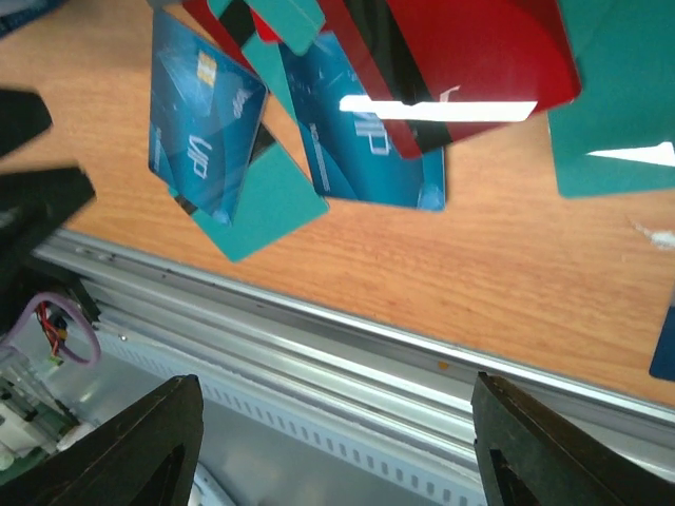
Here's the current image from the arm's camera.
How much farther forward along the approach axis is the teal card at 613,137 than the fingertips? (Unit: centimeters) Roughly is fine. 4 cm
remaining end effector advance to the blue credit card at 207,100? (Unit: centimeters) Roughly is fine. 10 cm
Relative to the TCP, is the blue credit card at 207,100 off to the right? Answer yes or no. no
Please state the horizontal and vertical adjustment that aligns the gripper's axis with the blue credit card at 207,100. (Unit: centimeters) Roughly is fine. left by 5 cm, up by 5 cm
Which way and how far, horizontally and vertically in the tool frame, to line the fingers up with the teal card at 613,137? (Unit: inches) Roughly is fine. right by 3 in, up by 2 in
